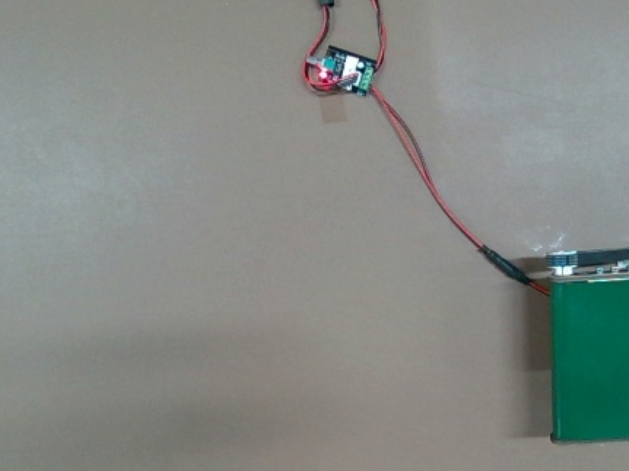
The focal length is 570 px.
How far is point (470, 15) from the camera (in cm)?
53.6
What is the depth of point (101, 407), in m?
0.600
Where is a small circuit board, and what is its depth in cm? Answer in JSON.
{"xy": [352, 67], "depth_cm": 53.6}
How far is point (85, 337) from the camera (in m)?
0.590
